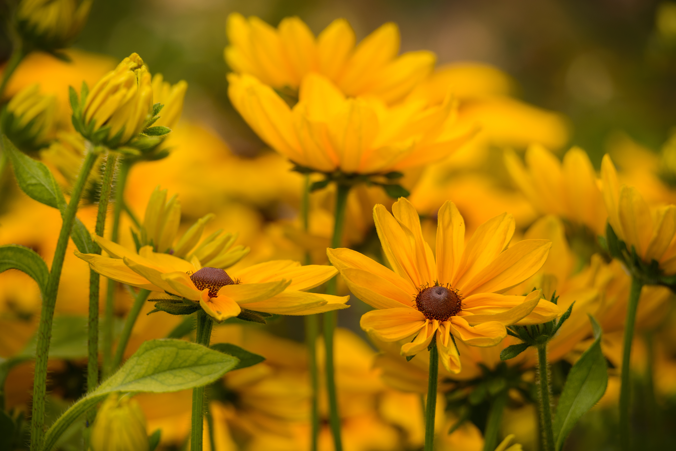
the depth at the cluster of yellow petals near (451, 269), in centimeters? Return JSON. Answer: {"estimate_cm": 32.1}
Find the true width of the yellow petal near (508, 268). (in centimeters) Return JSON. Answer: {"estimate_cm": 1.1}
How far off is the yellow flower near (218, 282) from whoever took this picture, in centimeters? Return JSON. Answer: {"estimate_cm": 31.1}
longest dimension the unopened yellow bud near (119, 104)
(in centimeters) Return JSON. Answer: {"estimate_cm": 2.9}
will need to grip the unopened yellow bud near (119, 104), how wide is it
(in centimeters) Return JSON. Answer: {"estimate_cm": 1.9}
